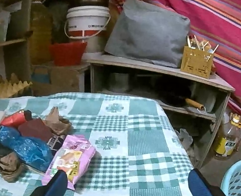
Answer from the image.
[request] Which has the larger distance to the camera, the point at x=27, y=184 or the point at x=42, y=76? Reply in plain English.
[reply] The point at x=42, y=76, it's more distant.
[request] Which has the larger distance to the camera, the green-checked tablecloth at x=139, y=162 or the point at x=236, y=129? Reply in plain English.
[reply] The point at x=236, y=129, it's more distant.
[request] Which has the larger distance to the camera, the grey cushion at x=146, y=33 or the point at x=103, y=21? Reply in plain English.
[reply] The point at x=103, y=21, it's more distant.
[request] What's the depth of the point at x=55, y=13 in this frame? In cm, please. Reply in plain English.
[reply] The point at x=55, y=13 sits about 97 centimeters away.
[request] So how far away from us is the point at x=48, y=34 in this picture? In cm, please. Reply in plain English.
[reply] 92 centimeters.
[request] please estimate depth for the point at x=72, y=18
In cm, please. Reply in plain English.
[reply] 91 centimeters, roughly.
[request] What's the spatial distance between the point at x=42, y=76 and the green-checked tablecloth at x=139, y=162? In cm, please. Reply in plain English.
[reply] Best guess: 76 centimeters.
